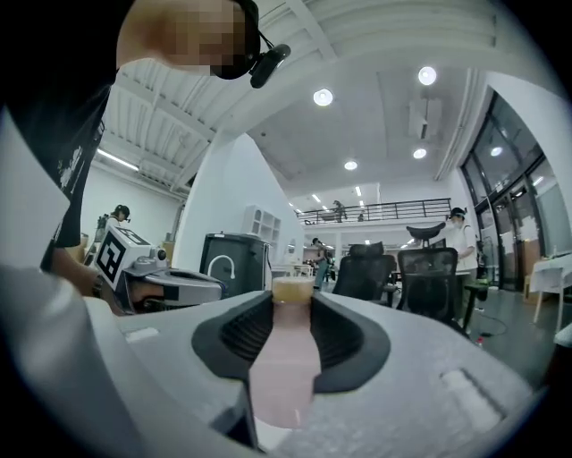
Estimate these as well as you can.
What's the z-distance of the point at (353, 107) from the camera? ~3.26 m.
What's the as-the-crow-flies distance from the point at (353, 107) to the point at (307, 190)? ~4.48 m.
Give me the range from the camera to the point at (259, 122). ~1.33 m.
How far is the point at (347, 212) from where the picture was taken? ~6.17 m.
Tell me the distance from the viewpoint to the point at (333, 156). ~5.51 m.
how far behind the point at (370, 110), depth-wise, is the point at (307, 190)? ~4.01 m.
